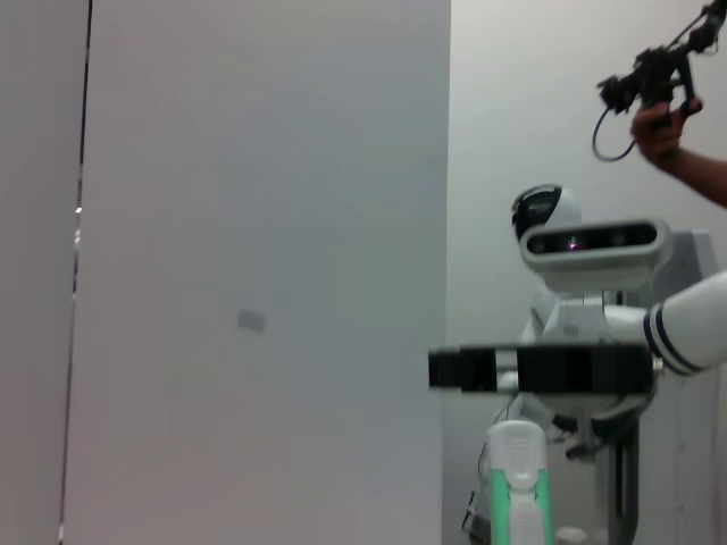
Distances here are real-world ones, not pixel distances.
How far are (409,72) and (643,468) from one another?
148.3 centimetres

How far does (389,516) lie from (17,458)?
0.369m

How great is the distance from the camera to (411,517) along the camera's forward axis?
708 mm

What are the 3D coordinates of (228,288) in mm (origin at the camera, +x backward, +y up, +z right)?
(-743, -14, -137)

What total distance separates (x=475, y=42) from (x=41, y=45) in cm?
199.1

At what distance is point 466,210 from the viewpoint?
2410 millimetres

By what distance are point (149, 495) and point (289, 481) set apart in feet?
0.491

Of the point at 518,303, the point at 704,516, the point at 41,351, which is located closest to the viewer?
the point at 41,351

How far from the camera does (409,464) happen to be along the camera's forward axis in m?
0.712

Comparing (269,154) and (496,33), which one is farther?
(496,33)

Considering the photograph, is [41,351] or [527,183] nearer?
[41,351]

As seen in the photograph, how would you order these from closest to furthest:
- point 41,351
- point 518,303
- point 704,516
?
point 41,351
point 704,516
point 518,303

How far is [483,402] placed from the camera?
2362 mm

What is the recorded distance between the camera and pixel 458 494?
2.329 metres

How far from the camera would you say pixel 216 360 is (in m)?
0.738

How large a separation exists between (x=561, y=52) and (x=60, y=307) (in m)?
2.145

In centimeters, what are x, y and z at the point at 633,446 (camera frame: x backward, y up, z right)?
(-184.1, -45.2, 73.1)

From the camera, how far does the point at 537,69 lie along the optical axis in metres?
2.434

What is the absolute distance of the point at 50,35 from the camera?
0.718m

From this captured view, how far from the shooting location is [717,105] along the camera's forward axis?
7.611ft

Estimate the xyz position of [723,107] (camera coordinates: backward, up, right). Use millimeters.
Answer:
(-2318, 560, 1218)

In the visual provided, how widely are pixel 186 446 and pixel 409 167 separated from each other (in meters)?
0.379

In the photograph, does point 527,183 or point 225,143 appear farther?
point 527,183
